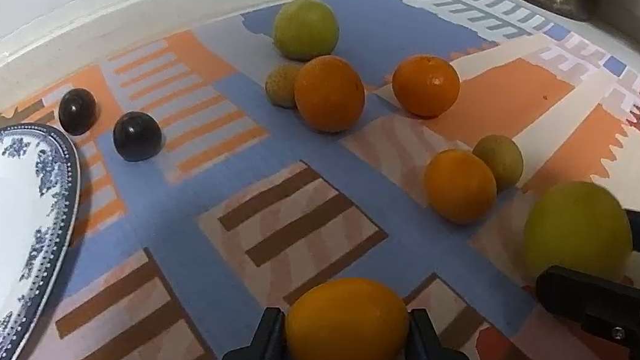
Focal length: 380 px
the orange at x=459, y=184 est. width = 33 mm
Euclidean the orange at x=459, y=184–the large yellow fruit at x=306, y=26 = 162 mm
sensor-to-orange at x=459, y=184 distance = 151 mm
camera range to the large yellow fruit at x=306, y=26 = 232 mm
